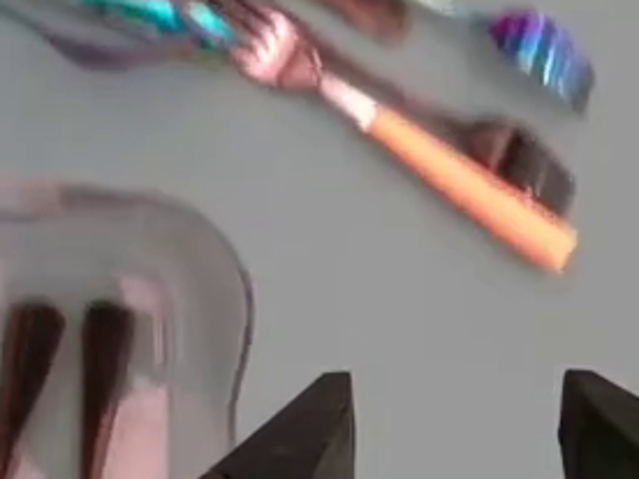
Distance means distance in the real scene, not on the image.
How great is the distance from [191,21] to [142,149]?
5.3 cm

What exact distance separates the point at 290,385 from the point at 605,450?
232mm

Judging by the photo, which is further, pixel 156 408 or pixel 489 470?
pixel 489 470

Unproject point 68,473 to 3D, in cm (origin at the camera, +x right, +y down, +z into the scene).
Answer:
(-9.2, 8.7, 28.1)

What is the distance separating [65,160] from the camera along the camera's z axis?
291 millimetres

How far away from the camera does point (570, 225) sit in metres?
0.35

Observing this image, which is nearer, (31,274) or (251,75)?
(31,274)

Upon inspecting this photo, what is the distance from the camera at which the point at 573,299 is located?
13.87 inches

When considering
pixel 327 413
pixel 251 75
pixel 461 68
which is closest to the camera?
pixel 327 413

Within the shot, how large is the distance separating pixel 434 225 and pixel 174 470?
149 millimetres

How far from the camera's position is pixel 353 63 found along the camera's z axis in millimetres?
326

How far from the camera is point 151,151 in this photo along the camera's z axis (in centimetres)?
30.0

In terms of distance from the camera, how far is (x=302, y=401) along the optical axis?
0.317 ft

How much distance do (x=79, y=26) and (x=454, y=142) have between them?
0.16 meters

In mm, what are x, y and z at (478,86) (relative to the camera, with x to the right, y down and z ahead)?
(73, -69, 344)

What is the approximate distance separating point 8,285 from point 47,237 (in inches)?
0.88

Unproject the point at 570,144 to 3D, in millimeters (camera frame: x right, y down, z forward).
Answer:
(121, -45, 358)

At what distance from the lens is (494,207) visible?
329 millimetres

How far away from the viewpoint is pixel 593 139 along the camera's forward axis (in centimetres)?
36.1

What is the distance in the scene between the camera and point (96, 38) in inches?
11.57

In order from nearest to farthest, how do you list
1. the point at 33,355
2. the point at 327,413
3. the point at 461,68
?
the point at 327,413 → the point at 33,355 → the point at 461,68

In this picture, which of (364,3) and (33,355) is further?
(364,3)

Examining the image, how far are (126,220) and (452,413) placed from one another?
0.16 meters
